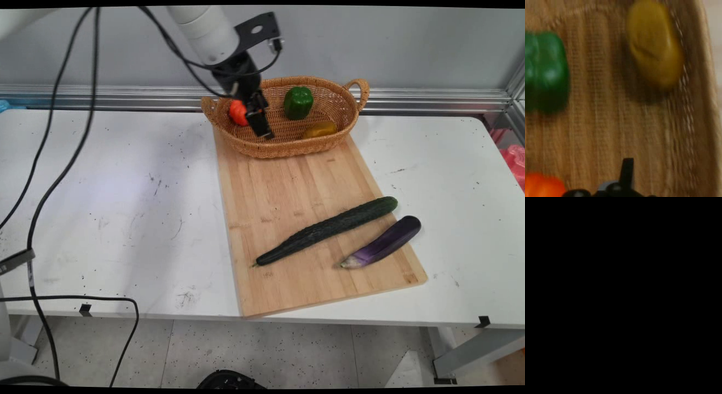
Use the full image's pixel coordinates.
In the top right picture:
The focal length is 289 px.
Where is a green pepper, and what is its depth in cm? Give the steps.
Location: (536, 72)
Opposite edges: (535, 33), (535, 109)
Size in pixels = 109 - 33 = 76 px
True size ~ 7.6 cm
Distance = focal length * true size / size in pixels = 289 * 7.6 / 76 = 28.9 cm
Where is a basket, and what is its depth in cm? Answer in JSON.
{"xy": [615, 134], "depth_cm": 33.0}
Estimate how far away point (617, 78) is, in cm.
33.7
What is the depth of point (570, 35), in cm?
35.2
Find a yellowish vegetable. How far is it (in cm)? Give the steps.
Location: (653, 43)
Opposite edges: (631, 52), (678, 37)
Size in pixels = sqrt((678 - 631)**2 + (52 - 37)**2) = 49 px
True size ~ 4.8 cm
Distance = focal length * true size / size in pixels = 289 * 4.8 / 49 = 28.3 cm
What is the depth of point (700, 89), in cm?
27.5
